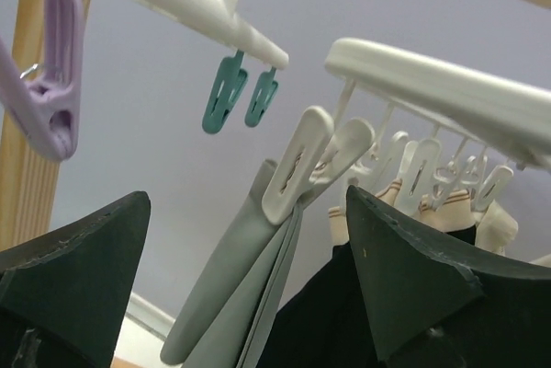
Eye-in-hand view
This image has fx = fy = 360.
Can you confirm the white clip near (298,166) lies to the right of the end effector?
Yes

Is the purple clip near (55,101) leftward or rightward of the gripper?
Left, judging by the image.

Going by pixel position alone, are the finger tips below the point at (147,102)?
Yes.

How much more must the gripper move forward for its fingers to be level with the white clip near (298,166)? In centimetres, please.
That'd be 0.9 centimeters.

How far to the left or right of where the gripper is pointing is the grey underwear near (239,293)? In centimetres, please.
0.4 centimeters to the left, more or less.

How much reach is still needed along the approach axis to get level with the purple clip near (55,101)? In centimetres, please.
Roughly 0.7 centimeters ahead of the tips.

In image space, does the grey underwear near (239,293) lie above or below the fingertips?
The grey underwear near (239,293) appears below the fingertips in the frame.

